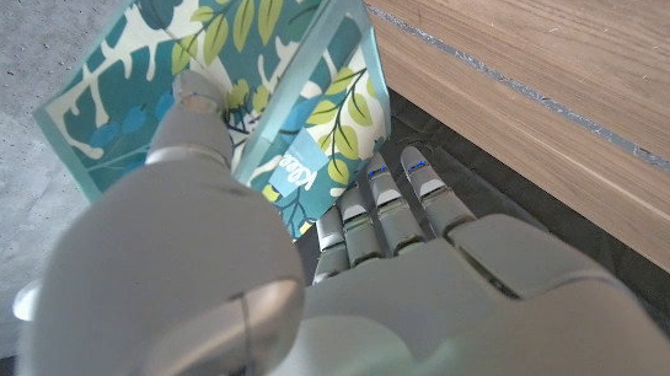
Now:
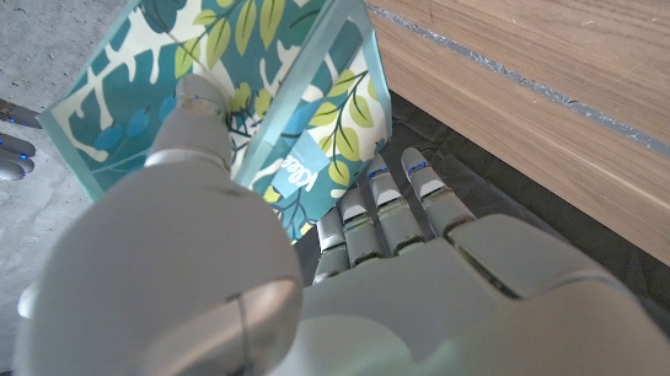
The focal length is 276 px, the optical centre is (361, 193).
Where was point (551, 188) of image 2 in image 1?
[531, 179]
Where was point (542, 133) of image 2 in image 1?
[521, 127]
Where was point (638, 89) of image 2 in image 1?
[598, 89]
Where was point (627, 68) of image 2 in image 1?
[588, 70]
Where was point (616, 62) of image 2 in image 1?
[579, 65]
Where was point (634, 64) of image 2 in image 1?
[593, 67]
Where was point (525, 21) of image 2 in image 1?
[502, 25]
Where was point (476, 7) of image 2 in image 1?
[459, 11]
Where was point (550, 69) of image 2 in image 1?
[524, 69]
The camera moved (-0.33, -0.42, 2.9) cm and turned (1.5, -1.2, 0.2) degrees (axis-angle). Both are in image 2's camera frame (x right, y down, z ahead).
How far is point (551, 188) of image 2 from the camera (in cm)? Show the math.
In image 1: (531, 179)
Lens distortion: small
With the camera's turn undone = (531, 179) rotated by (-1.5, 1.2, -0.2) degrees = (539, 185)
Parallax in x = 539 - 551 = -12 px
Pixels from centre = 539 - 361 = 178 px
Depth = (focal length × move right - pixels from centre × move ahead) / parallax = (276 × (-0.33) - 178 × 2.9) / (-12) = (-91.08 - 516.2) / (-12) = -607.28 / (-12) = 50.6 cm
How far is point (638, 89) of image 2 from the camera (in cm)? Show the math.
In image 1: (598, 89)
Lens distortion: small, but non-square pixels can throw off triangulation
Estimated depth ≈ 24.5 cm
